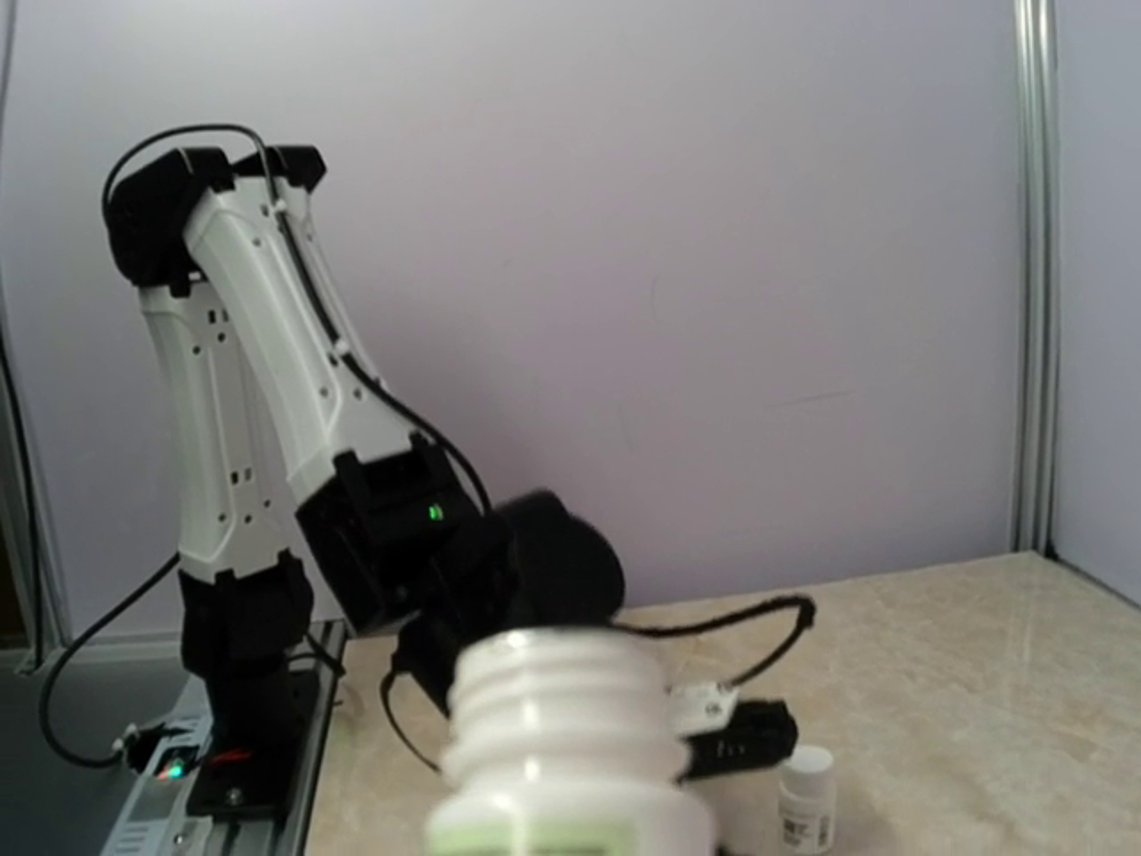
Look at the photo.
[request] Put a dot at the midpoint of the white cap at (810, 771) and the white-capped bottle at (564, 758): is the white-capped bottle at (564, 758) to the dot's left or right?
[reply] left
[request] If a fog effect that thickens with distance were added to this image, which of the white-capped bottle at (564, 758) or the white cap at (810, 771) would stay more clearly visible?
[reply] the white-capped bottle
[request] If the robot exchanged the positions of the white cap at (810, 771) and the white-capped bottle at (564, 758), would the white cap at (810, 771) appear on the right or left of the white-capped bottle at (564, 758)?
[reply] left
